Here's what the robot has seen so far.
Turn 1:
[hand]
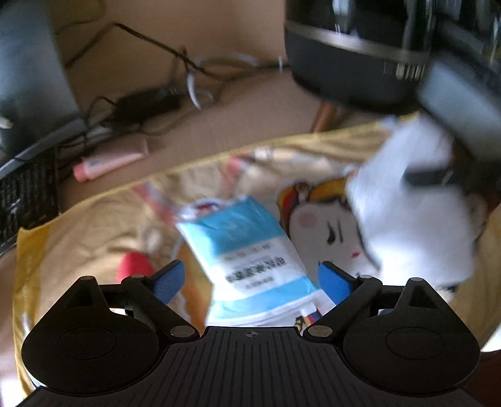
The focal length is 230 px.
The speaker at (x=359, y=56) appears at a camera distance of 7.2 inches.
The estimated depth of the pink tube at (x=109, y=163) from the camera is 11.0 inches.
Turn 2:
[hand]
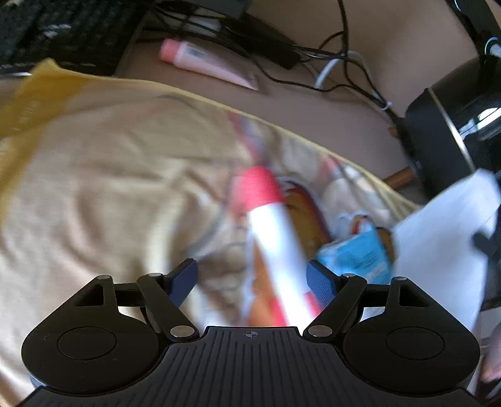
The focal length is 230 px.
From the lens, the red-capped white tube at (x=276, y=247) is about 6.7 inches away.
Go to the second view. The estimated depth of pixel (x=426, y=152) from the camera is 10.0 inches.
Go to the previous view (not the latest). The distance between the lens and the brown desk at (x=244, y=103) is 14.0 inches.
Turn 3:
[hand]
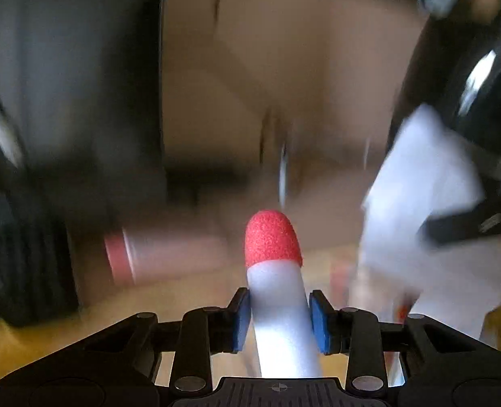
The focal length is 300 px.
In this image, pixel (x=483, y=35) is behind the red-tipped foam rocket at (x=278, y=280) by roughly 2.8 inches.
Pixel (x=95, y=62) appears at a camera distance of 6.7 inches.
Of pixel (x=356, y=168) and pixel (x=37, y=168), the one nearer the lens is pixel (x=37, y=168).
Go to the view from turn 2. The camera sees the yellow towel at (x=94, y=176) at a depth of 5.7 inches.
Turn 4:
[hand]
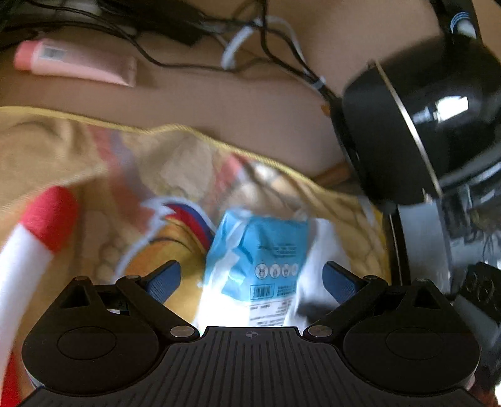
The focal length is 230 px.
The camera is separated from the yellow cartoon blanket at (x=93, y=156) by 5.4 inches.
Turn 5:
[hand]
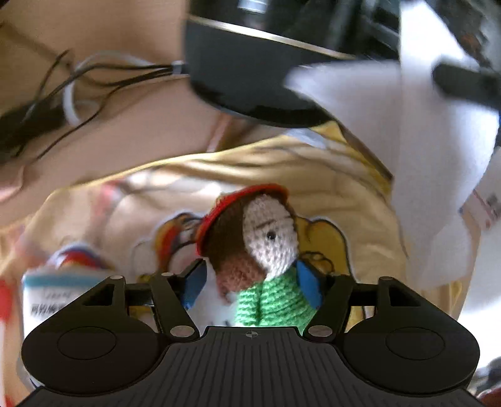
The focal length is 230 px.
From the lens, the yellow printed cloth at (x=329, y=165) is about 11.1 inches away.
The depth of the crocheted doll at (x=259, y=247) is 5.4 inches.
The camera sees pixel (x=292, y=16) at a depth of 5.6 inches.
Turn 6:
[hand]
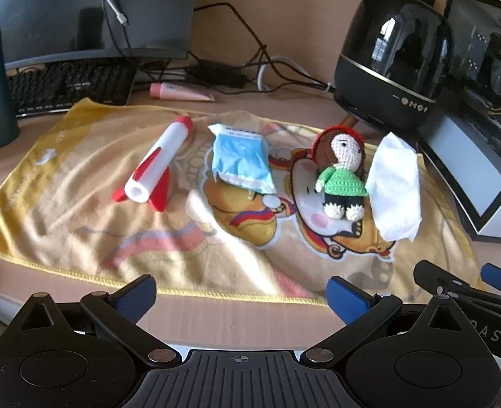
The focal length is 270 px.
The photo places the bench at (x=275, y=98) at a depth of 21.1 inches.
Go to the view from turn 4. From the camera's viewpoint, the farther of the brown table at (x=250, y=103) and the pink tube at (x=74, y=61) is the brown table.
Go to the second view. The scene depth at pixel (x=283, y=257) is 6.6 inches.
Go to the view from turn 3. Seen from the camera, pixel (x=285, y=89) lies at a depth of 15.1 inches.
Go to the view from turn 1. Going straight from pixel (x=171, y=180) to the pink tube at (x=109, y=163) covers 4.1 inches.
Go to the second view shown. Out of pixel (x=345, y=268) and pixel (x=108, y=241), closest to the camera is pixel (x=108, y=241).
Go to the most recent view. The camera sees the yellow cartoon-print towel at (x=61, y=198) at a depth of 9.8 inches.
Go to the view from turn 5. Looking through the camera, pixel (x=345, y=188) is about 10.4 inches away.
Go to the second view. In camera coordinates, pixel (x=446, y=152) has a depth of 8.8 inches.
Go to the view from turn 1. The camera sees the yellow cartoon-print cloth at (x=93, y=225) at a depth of 9.5 inches.
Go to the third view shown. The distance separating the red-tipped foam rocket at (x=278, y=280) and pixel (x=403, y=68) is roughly 16.8 inches.
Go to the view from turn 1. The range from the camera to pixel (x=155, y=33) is 10.9 inches.
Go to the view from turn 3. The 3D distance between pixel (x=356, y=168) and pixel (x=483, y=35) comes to 11.5 inches.
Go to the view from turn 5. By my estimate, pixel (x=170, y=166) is 8.9 inches from the camera.
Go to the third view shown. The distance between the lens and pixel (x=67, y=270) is 8.8 inches.
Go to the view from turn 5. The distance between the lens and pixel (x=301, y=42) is 5.8 inches.
